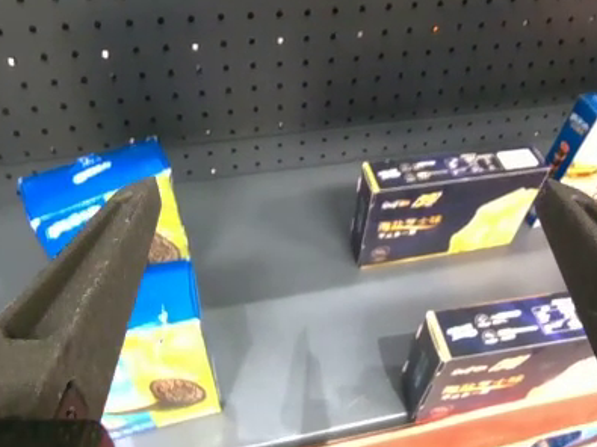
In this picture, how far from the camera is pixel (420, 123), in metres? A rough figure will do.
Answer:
0.54 m
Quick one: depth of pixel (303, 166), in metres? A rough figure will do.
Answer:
0.56 m
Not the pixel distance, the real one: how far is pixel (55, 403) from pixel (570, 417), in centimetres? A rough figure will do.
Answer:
44 cm
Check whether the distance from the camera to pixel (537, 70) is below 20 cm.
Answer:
no
